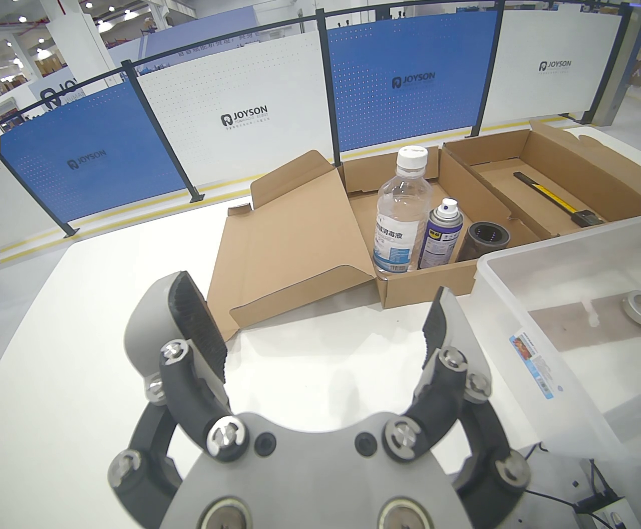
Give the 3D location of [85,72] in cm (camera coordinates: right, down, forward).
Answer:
(-224.6, -197.1, 206.9)

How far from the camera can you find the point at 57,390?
1.068ft

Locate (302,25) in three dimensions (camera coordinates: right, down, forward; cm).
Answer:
(-10.3, -192.0, 173.3)

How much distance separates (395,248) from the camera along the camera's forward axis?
0.310 m

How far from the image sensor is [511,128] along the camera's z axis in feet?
7.505

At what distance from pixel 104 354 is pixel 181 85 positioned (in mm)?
2301

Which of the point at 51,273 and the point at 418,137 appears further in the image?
the point at 418,137

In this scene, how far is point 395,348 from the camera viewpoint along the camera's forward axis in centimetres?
29.8

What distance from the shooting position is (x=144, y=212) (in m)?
2.382

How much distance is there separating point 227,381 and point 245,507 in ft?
0.932

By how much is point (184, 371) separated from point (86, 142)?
2.945m

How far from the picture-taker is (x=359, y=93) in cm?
201.9

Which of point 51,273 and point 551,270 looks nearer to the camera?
point 551,270

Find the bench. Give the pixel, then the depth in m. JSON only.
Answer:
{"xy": [74, 350], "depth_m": 0.370}

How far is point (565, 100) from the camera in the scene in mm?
2170

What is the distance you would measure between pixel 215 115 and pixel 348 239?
2.292 metres

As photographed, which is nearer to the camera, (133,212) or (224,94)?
(224,94)

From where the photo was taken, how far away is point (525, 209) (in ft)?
1.390
